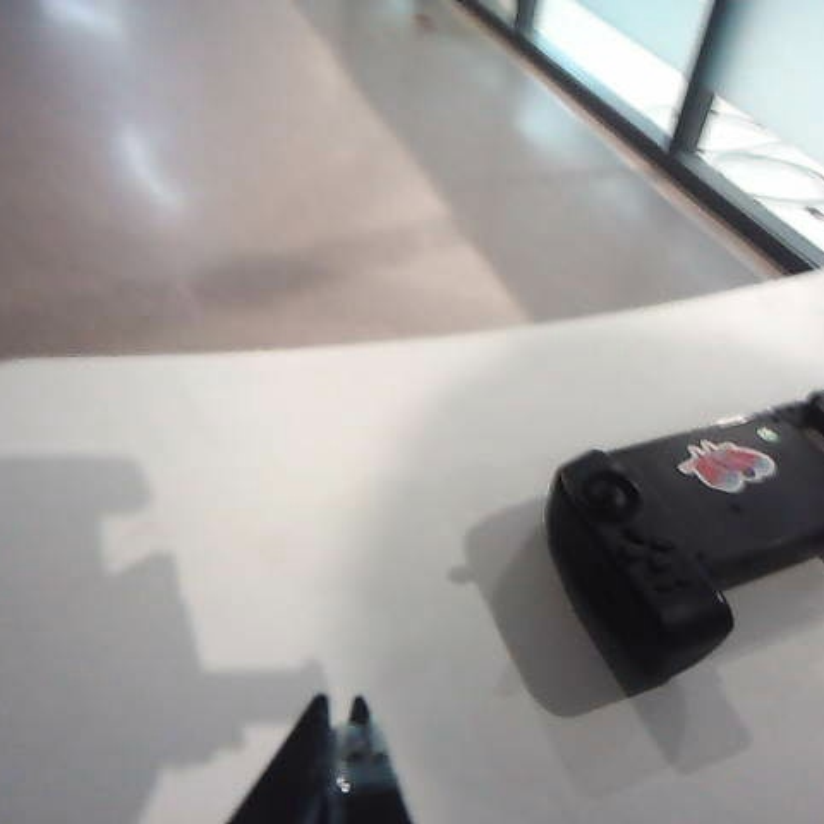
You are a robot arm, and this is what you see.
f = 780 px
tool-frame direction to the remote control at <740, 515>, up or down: Down.
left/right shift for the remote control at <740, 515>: Right 16.7 cm.
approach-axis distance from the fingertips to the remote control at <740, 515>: 24.5 cm.
